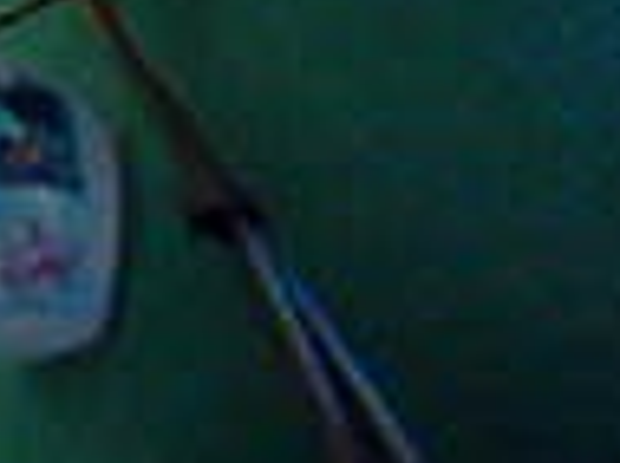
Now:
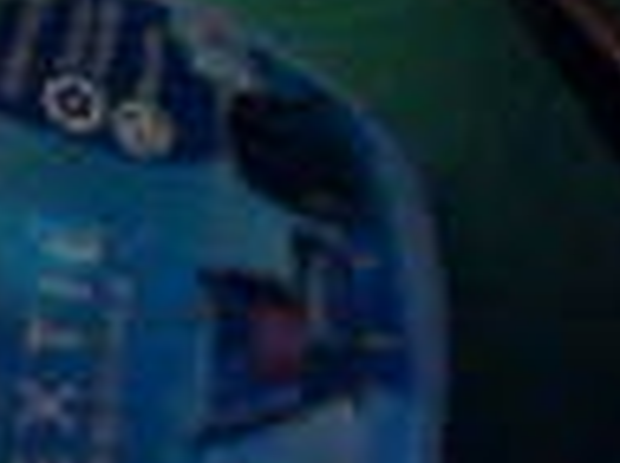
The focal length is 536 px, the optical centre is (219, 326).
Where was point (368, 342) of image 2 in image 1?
[60, 173]
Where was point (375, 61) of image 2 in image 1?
[103, 84]
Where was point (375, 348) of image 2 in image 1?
[63, 177]
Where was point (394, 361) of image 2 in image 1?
[75, 184]
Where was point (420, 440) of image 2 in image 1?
[93, 221]
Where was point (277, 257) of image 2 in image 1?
[17, 137]
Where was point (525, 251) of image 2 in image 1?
[158, 149]
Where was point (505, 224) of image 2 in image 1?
[151, 141]
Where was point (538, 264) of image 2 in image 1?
[163, 152]
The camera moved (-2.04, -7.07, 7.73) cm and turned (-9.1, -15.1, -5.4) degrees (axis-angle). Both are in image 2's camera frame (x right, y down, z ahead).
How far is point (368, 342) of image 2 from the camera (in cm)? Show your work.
Match in image 1: (60, 173)
Lens distortion: too large to triangulate
Depth ~ 6.5 cm
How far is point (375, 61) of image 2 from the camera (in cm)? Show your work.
Match in image 1: (103, 84)
Lens distortion: too large to triangulate
Depth ~ 11.0 cm
